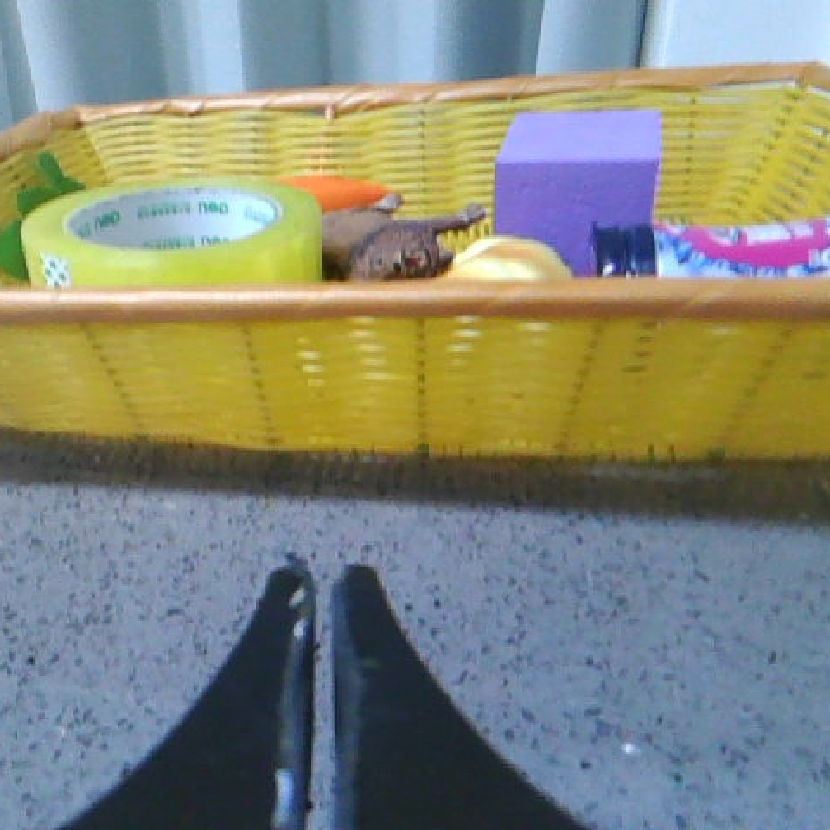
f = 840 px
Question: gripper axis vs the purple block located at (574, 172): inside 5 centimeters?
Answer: no

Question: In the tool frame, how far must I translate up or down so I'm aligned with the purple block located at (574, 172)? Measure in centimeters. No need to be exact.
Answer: 4 up

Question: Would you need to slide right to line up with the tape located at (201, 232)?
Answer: no

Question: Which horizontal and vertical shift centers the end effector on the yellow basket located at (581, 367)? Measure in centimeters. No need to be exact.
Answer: 7 to the right; 0 up

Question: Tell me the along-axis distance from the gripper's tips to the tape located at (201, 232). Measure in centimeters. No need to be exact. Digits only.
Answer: 27

